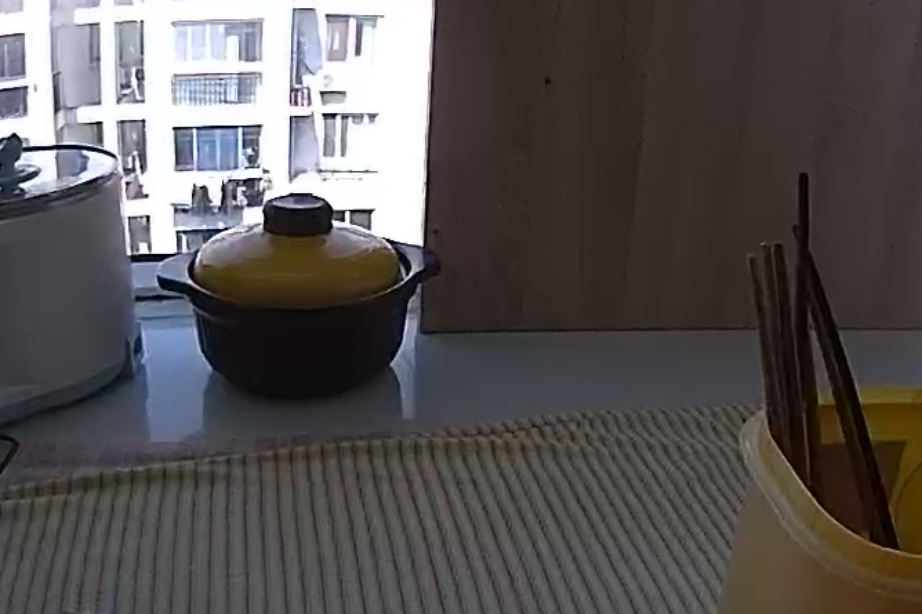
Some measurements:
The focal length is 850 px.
Query: Ignoring how they appear in the image, which is bigger: the wooden board at (657, 28) or the yellow lid?
a: the wooden board
b: the yellow lid
Result: a
Query: In image coordinates, must the yellow lid move up or down to reach the wooden board at (657, 28)?
a: down
b: up
Result: b
Query: To get to the yellow lid in this view, which way must the wooden board at (657, 28) slide, left or right?
a: right
b: left
Result: b
